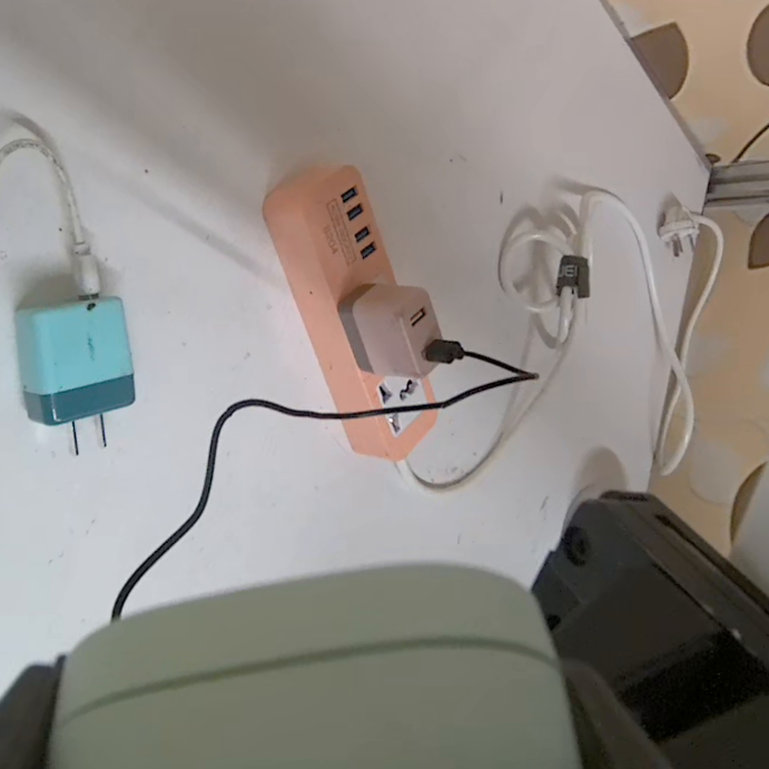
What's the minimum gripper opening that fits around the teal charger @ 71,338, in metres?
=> About 0.044 metres.
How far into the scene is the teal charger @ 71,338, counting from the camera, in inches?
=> About 11.8 inches.
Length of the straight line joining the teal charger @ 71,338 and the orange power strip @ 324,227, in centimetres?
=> About 14.2 centimetres.
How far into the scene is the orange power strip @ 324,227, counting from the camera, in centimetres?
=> About 38.5 centimetres.
